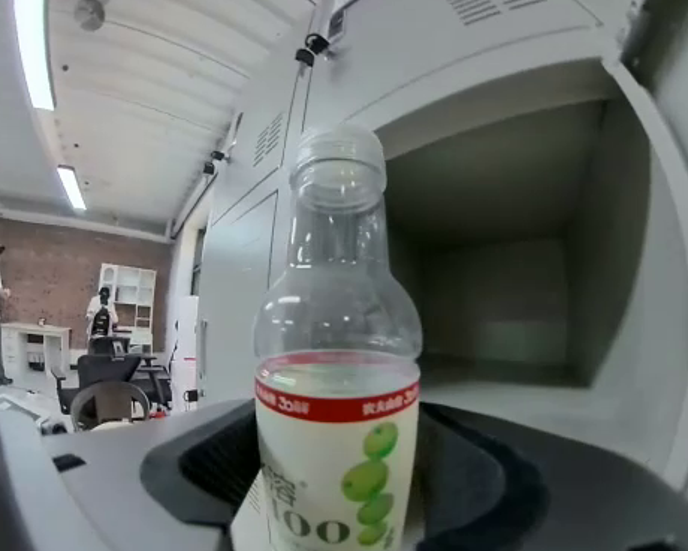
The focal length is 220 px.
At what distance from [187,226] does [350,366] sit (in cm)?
445.4

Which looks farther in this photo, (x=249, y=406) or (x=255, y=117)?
(x=255, y=117)

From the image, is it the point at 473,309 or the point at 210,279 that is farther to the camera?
the point at 473,309

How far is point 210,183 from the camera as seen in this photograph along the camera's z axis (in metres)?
2.393

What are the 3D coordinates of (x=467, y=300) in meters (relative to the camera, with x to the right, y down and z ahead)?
(0.254, 0.048, 0.431)

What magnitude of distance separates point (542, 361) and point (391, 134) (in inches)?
17.10

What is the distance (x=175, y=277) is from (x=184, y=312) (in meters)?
2.591

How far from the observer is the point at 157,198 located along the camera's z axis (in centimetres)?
295.0

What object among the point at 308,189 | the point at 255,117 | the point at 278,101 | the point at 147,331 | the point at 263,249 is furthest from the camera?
the point at 147,331

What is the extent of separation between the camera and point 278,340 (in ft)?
0.215

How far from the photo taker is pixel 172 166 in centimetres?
229.8

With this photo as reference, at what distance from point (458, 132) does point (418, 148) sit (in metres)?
0.031

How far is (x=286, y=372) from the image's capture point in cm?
6.1

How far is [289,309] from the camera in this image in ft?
0.217

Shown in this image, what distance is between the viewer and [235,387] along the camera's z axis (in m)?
0.234

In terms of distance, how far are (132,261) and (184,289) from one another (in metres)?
1.421

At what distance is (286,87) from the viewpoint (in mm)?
274

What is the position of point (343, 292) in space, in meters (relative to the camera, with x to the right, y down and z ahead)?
(0.000, 0.005, 0.065)

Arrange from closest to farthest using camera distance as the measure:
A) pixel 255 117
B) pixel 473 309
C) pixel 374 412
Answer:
pixel 374 412 < pixel 255 117 < pixel 473 309

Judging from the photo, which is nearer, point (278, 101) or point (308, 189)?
point (308, 189)

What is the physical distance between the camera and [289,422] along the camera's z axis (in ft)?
0.180

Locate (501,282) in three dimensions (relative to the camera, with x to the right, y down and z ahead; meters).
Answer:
(0.301, 0.009, 0.384)

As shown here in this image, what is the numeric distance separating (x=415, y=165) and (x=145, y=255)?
16.991 ft
